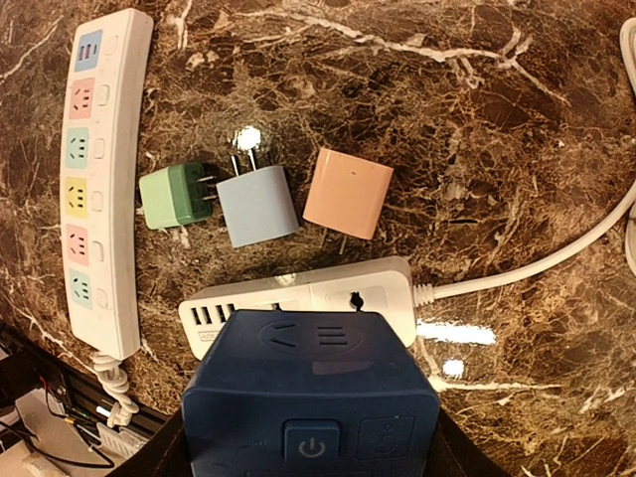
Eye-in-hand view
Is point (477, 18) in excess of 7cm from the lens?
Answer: yes
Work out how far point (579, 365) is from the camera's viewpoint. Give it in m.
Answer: 0.181
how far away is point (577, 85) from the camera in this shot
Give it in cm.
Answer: 15.2
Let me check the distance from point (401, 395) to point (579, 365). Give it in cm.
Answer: 21.8
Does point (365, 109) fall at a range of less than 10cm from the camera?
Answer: no
